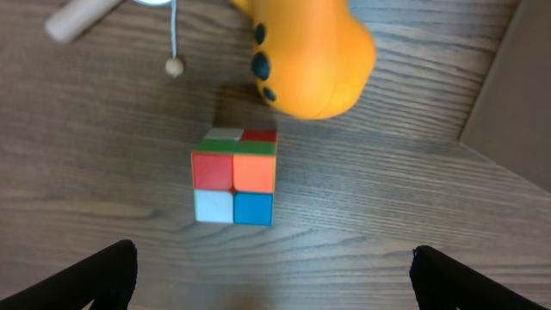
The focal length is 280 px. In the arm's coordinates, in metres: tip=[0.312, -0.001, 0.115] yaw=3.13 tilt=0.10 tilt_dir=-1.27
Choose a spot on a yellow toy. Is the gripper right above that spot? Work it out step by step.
Yellow toy: at (314, 44)
Spot straight below the gripper: (279, 168)
Error right in the image ≈ 0.015 m
Error up in the image ≈ 0.068 m
Image right, in the arm's axes = (cos(yaw), sin(yaw)) = (cos(3.13), sin(3.13)) = (-1.000, 0.012)
Image up, in the arm's axes = (-sin(yaw), cos(yaw)) = (-0.012, -1.000)
Move = error right * image right + error up * image up = 0.015 * (-1.000, 0.012) + 0.068 * (-0.012, -1.000) = (-0.016, -0.068) m
Target = tip + move = (0.312, -0.001) + (-0.016, -0.068) = (0.296, -0.069) m
Length of the move = sqrt((-0.016)^2 + (-0.068)^2) = 0.070 m
Lined up (within 0.02 m)? 0.070 >= 0.02, so no
